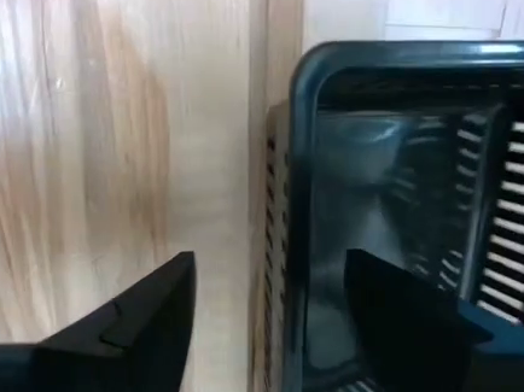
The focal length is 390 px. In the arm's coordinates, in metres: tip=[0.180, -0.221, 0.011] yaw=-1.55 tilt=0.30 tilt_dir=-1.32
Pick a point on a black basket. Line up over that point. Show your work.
Black basket: at (443, 142)
Going straight down, the gripper lands at: (248, 242)
Error right in the image ≈ 0.070 m
Error up in the image ≈ 0.031 m
Image right, in the arm's axes = (cos(yaw), sin(yaw)) = (cos(-1.55), sin(-1.55)) = (0.021, -1.000)
Image up, in the arm's axes = (-sin(yaw), cos(yaw)) = (1.000, 0.021)
Move = error right × image right + error up × image up = 0.070 × (0.021, -1.000) + 0.031 × (1.000, 0.021) = (0.032, -0.069) m
Goal = tip + move = (0.180, -0.221) + (0.032, -0.069) = (0.212, -0.290) m
Length of the move = √(0.032² + (-0.069)²) = 0.076 m
Lined up before the move (within 0.02 m)? 0.076 ≥ 0.02, so no
